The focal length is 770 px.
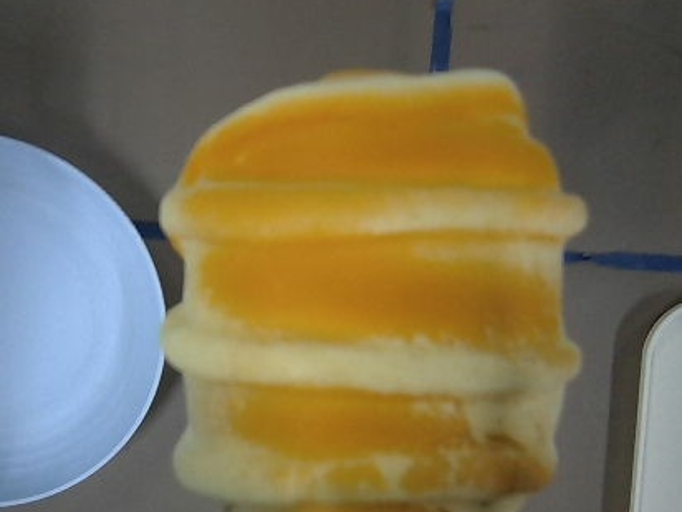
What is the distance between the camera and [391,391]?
0.104 m

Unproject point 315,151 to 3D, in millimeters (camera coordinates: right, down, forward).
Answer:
(-4, -15, 111)

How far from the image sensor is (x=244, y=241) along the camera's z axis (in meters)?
0.110

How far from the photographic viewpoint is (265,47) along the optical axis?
40.7 cm

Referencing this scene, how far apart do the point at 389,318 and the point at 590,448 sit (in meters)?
0.391

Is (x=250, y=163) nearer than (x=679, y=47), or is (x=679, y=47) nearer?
(x=250, y=163)

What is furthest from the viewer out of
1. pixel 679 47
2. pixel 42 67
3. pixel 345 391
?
pixel 679 47

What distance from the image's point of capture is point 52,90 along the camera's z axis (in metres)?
0.400

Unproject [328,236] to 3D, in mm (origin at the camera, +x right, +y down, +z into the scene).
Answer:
(-2, -3, 106)

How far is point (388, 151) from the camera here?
0.360 feet

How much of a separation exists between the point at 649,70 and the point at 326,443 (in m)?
0.386

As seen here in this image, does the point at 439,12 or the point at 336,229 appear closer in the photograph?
the point at 336,229

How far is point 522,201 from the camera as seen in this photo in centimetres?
11.0

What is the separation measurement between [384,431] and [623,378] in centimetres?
38.3

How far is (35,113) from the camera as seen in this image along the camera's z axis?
0.401m

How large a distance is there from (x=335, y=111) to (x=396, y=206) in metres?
0.018

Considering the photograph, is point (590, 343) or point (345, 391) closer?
point (345, 391)

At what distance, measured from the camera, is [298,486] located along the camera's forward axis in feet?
0.342

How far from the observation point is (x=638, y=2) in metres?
0.423

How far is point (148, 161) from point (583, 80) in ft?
0.784

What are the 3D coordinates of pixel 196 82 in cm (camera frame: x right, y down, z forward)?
(-7.7, -9.2, 40.6)

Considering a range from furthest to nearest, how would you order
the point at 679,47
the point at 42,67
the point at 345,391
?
1. the point at 679,47
2. the point at 42,67
3. the point at 345,391

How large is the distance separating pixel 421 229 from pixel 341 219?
0.43 inches
